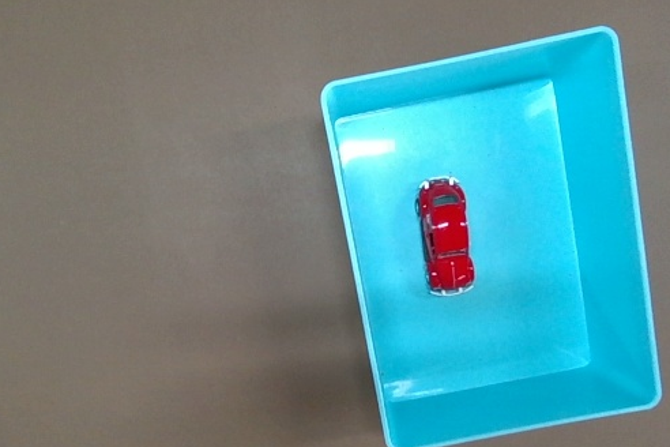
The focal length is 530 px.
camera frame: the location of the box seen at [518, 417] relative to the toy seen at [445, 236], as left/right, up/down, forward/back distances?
Right by 6.2 cm, then down by 16.7 cm, then back by 1.9 cm
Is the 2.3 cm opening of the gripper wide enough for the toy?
Nope
